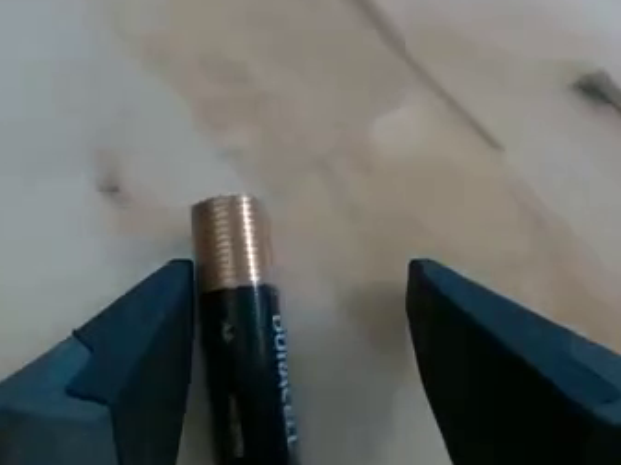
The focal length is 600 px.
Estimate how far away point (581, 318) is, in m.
0.11
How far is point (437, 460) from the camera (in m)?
0.11
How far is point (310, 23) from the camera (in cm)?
13.2
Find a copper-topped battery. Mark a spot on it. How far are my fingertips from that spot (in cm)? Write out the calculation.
Where the fingertips would meet: pixel (317, 289), depth ≈ 10.9 cm
Copper-topped battery: pixel (231, 224), depth ≈ 11.1 cm
Ahead = object depth - fingertip depth = 11.1 - 10.9 = 0.2 cm
Right of the fingertips ≈ -1.6 cm
Down from the fingertips ≈ -1.2 cm
Total distance = sqrt(ahead^2 + right^2 + down^2) = sqrt(0.2^2 + (-1.6)^2 + (-1.2)^2) = 2.0 cm
